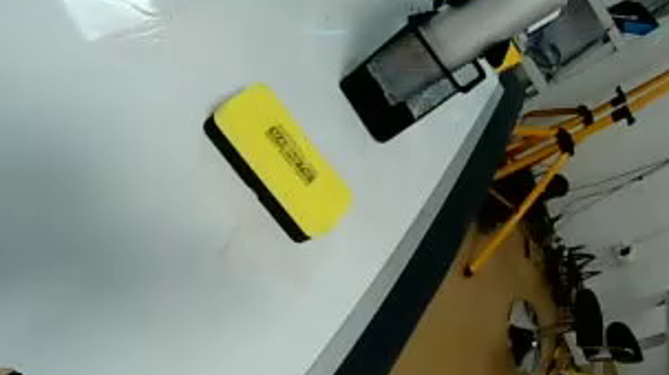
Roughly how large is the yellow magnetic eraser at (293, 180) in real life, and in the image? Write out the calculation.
Real size ≈ 11.0 cm
Edges: (229, 100), (331, 228)
Size in pixels = √((331 - 229)² + (228 - 100)²) = 164 px
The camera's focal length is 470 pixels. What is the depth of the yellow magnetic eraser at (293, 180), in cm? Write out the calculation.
Depth = focal length × real size / size in pixels = 470 × 11.0 / 164 = 31.5 cm
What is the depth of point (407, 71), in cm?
38.3
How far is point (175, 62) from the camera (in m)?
0.319
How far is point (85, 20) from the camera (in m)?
0.285
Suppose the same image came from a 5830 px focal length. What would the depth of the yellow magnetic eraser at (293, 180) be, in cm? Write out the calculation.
Depth = focal length × real size / size in pixels = 5830 × 11.0 / 164 = 391.0 cm
